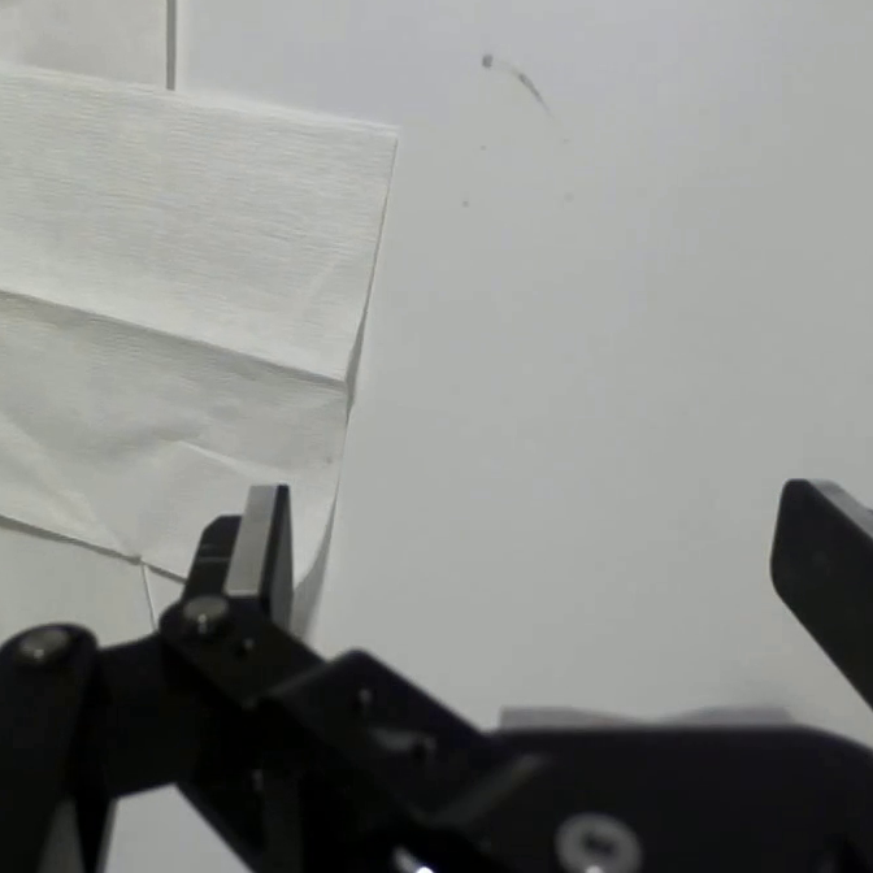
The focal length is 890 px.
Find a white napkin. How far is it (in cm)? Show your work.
Pixel: (114, 244)
Edges: (63, 533), (138, 88)
Size in the image = sqrt((138 - 63)^2 + (533 - 88)^2) = 451 px
Real size: about 15.8 cm
Distance = focal length * real size / size in the image = 890 * 15.8 / 451 = 31.2 cm
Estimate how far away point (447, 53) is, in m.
0.235
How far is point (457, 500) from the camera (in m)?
0.260
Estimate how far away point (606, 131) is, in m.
0.223
